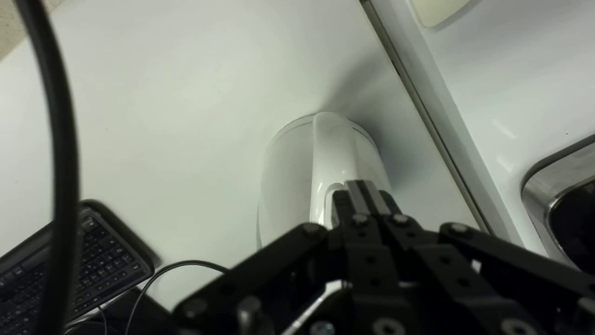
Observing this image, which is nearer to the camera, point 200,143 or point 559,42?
point 559,42

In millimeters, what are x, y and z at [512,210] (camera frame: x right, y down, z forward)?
(206, 40, 327)

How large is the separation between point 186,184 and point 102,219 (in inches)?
5.47

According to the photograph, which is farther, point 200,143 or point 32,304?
point 32,304

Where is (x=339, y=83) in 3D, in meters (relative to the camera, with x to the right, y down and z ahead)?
(0.050, -0.106, 0.422)

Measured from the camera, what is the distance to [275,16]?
392 millimetres

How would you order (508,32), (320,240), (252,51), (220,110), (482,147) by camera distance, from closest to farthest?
(320,240), (508,32), (482,147), (252,51), (220,110)

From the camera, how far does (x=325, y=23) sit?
1.290 ft

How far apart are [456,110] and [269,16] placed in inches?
9.17

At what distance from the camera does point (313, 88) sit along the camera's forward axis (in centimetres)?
42.6

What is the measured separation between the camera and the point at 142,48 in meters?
0.41

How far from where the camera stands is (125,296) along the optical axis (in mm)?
585

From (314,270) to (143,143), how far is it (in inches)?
16.52

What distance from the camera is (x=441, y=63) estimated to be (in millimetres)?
276

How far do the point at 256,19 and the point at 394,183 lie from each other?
0.28 metres

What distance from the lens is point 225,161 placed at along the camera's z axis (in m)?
0.48

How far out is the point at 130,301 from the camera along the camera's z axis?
0.59m

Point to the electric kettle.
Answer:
[288, 181]
